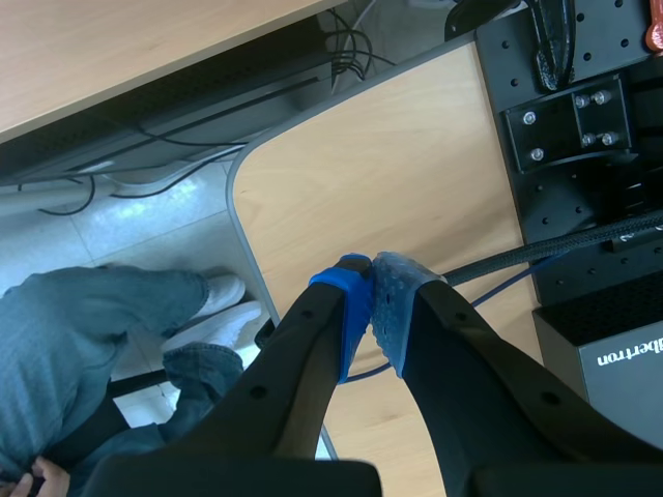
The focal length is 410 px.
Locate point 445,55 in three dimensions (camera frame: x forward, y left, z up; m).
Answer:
(0.336, -0.092, 0.168)

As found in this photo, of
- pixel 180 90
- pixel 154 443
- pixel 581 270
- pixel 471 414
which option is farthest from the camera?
pixel 154 443

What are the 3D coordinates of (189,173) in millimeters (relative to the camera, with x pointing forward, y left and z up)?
(1111, 399, 229)

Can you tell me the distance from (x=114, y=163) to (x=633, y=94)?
73.5 cm

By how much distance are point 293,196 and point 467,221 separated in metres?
0.159

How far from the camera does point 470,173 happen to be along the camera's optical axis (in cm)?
36.0

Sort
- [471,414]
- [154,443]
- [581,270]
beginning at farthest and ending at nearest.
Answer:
[154,443], [581,270], [471,414]

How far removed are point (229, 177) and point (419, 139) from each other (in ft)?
0.558

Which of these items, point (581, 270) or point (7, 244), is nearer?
point (581, 270)

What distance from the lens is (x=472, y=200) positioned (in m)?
0.366

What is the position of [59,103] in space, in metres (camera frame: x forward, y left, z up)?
(0.361, 0.247, 0.138)

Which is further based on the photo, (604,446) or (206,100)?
(206,100)

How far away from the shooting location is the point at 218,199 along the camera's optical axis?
1.132 m

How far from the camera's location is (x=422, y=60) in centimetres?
33.8

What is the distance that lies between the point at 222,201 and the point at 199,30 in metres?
0.812

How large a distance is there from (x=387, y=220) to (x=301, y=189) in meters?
0.082

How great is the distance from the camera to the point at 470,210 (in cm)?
36.8

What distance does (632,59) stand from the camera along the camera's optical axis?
32.9 cm

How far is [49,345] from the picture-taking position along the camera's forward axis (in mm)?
640

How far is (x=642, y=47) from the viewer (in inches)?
12.91

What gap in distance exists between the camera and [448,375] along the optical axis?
8.8 centimetres

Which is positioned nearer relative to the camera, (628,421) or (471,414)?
(471,414)

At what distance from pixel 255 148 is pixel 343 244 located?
0.116 meters
